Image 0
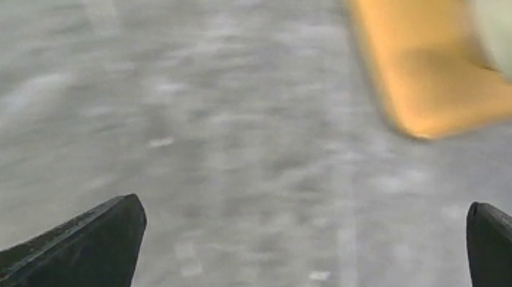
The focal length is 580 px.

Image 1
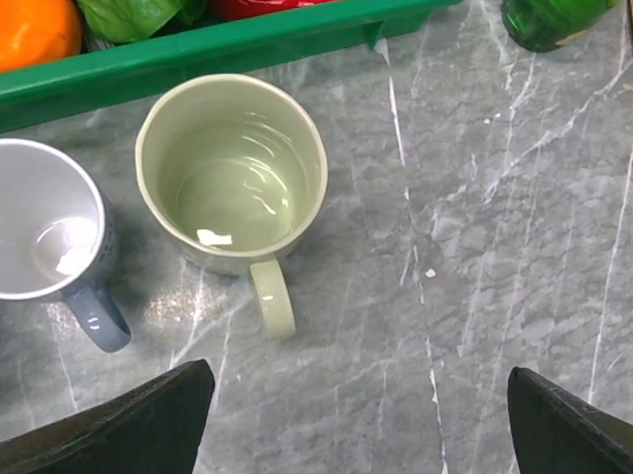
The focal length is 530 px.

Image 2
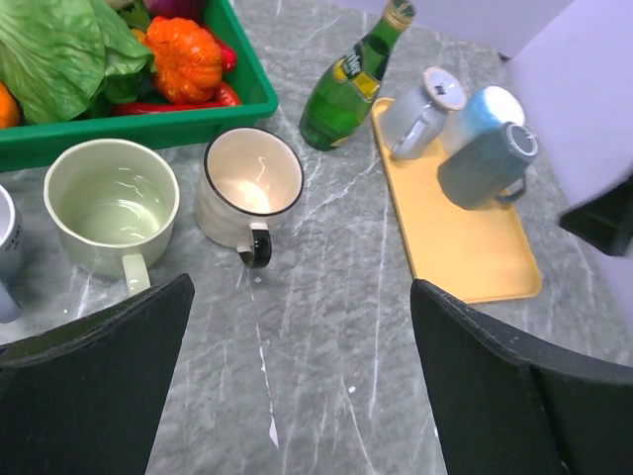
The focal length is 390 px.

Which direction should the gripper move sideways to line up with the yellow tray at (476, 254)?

right

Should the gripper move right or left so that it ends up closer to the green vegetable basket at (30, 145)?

left

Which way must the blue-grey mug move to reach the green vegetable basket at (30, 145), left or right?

left

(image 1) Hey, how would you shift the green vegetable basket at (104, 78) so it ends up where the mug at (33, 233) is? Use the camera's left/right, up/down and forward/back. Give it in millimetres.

left by 58 mm, down by 72 mm, forward by 34 mm

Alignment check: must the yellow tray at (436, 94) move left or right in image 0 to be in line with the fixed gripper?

left

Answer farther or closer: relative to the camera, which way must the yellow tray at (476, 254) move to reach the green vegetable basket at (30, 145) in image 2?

closer

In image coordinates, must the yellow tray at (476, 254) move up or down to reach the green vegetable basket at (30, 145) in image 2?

up

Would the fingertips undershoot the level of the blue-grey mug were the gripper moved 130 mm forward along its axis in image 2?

yes

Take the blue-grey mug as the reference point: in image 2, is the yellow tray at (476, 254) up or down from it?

down

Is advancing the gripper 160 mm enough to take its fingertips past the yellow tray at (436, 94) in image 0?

no

